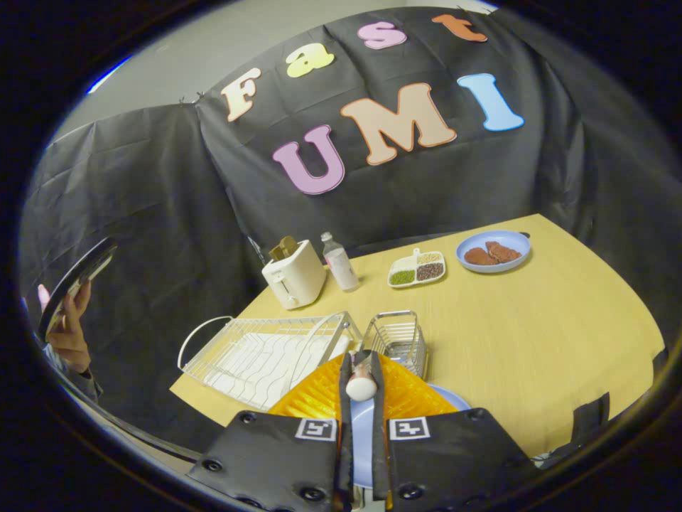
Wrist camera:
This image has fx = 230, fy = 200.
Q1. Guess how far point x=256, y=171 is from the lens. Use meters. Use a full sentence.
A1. Point x=256, y=171 has a depth from the camera of 1.03 meters.

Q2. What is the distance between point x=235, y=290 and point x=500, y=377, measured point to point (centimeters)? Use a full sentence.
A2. A straight line from point x=235, y=290 to point x=500, y=377 would be 112 centimeters long.

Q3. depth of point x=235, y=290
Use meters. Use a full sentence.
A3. From the lens, point x=235, y=290 is about 1.06 meters away.

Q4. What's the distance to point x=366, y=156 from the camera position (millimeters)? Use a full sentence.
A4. From where the picture was taken, point x=366, y=156 is about 832 millimeters away.

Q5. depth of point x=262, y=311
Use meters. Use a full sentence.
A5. Point x=262, y=311 appears at a camera distance of 0.82 meters.

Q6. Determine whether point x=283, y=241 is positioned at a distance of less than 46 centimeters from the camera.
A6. Nope

